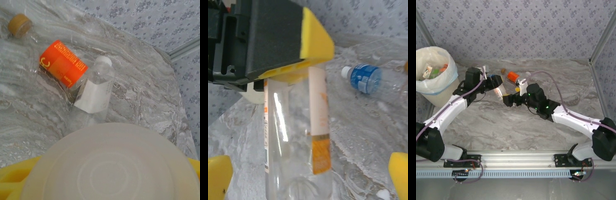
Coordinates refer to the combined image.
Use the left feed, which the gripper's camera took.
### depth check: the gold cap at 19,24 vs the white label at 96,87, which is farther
The white label is the farther one.

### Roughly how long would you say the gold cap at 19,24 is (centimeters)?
I'd guess 4.1 cm.

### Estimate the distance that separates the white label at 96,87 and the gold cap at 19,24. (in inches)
The distance is about 6.9 in.

